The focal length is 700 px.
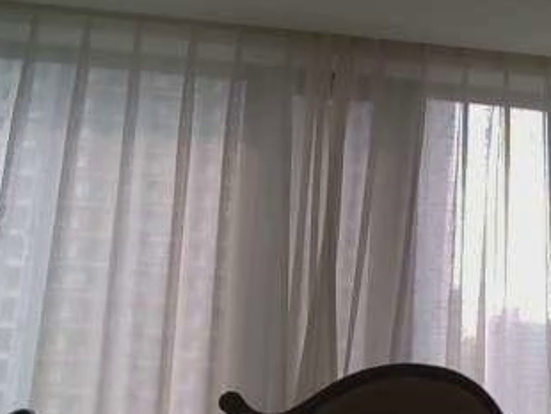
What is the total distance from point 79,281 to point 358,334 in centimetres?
101.8

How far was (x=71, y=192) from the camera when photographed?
2670 mm

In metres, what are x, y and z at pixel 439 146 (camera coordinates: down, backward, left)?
(-0.238, -2.702, -0.647)

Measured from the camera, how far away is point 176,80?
2.766 metres

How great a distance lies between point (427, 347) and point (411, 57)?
115.6 cm

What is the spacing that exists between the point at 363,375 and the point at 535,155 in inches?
51.10

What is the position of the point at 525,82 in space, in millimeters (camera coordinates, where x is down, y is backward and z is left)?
(-507, -2752, -1010)

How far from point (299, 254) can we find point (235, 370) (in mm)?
480

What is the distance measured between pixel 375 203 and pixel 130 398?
1.138 meters

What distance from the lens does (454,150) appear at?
2.697 m

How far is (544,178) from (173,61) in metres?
1.507

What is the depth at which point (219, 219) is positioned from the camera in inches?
103.53

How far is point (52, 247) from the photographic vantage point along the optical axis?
2620 millimetres

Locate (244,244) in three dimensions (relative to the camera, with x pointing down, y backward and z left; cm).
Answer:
(14.1, -260.5, 10.8)

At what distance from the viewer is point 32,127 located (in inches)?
107.66

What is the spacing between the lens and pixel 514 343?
8.174 feet

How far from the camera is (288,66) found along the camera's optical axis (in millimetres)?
2772

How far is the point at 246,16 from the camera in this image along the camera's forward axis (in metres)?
2.564
